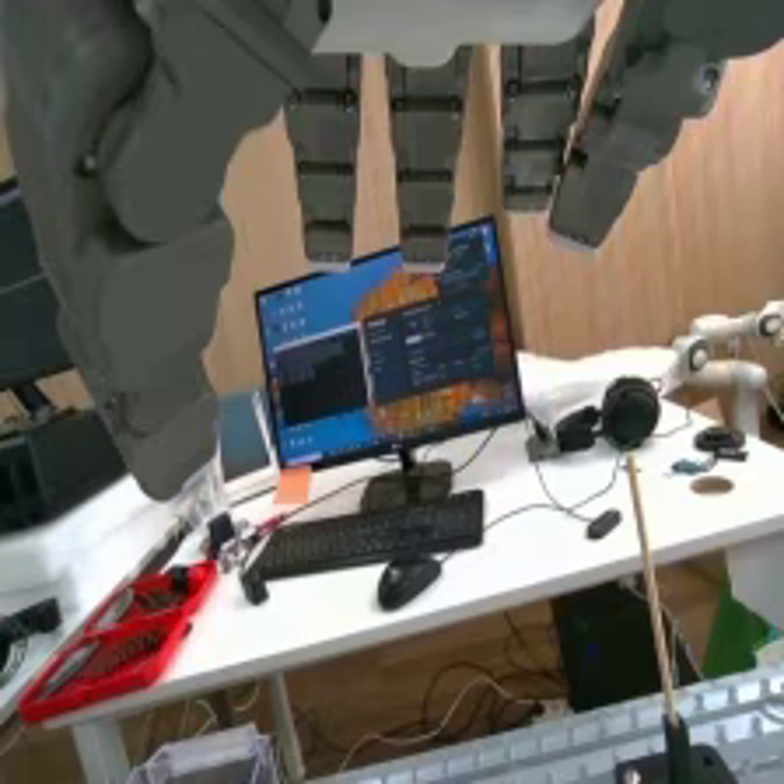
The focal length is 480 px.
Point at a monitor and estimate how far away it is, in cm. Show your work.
Position in the image: (372, 358)
Edges: (267, 372), (510, 321)
Size in the image = √((510 - 267)² + (372 - 321)²) = 248 px
Real size ≈ 53.2 cm
Distance from the camera = focal length × real size / size in the image = 480 × 53.2 / 248 = 103.0 cm
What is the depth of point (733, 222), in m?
2.500
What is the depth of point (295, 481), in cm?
103.2
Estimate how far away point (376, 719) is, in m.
1.625
